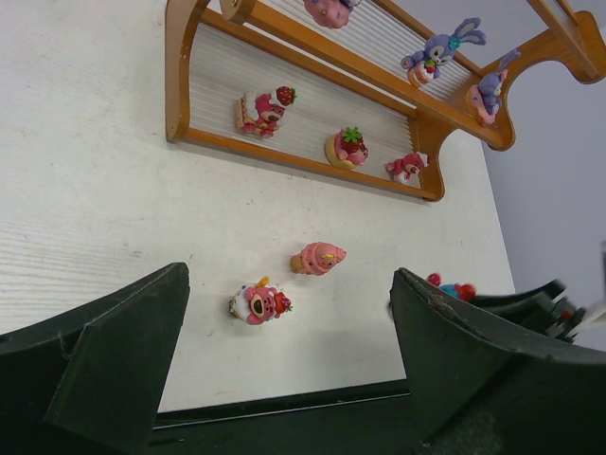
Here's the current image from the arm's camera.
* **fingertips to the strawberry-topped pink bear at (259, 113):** 0.319m
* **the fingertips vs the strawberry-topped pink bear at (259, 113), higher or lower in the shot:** lower
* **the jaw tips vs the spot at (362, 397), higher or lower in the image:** higher
